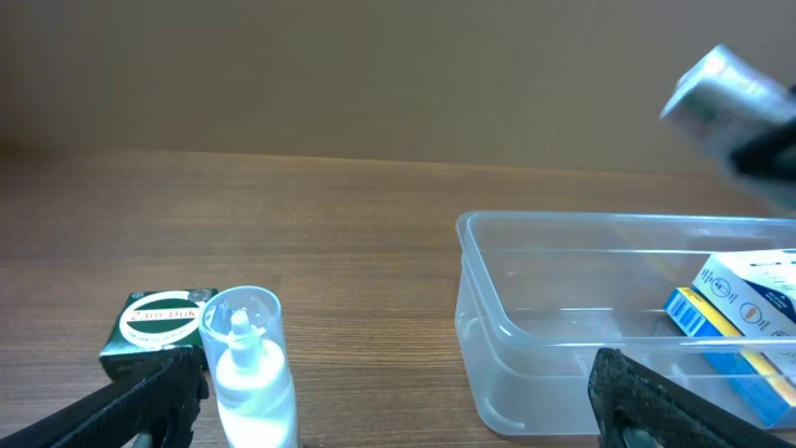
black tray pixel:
not found
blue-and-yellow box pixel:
[707, 320]
